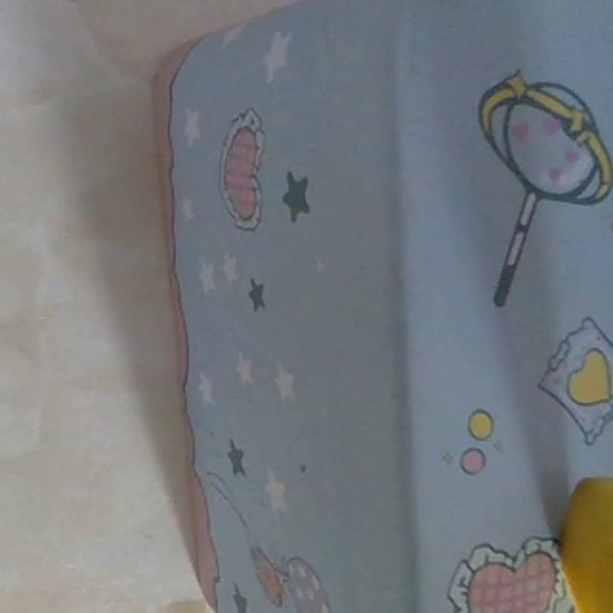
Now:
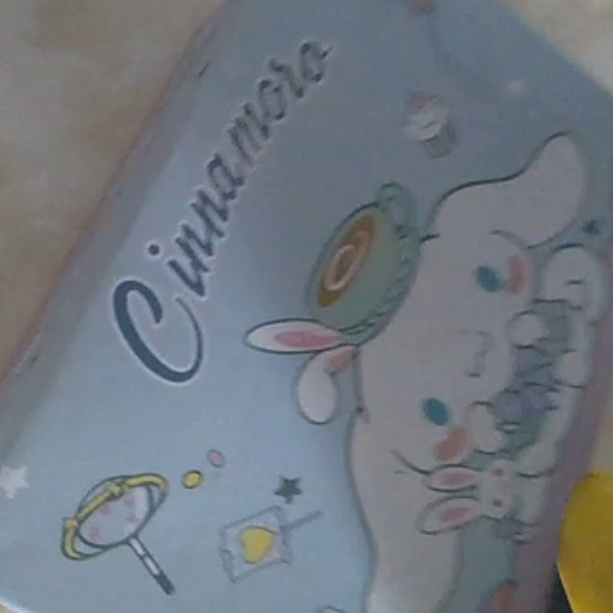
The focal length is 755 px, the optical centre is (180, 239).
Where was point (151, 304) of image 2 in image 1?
moved
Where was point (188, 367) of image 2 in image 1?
moved
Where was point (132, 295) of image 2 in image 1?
moved
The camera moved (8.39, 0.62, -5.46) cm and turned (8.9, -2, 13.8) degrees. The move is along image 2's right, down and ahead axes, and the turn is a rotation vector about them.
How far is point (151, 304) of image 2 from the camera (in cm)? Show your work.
Match in image 1: it moved, so can't triangulate
Depth ≈ 14.3 cm
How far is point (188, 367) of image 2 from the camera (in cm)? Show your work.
Match in image 1: it moved, so can't triangulate
Depth ≈ 14.5 cm
